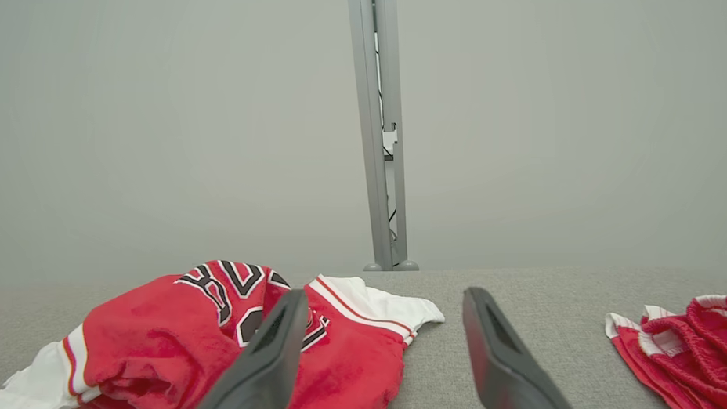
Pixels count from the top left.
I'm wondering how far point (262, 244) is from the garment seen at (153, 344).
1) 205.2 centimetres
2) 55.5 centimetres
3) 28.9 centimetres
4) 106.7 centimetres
2
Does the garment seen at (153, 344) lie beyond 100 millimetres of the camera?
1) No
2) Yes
2
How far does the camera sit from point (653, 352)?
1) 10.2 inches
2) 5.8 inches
1
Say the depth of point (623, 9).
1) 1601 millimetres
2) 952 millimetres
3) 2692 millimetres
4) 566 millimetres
4
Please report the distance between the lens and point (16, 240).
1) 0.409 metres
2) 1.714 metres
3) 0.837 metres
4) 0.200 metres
3
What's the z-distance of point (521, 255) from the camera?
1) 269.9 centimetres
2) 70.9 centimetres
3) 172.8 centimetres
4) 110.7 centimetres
2
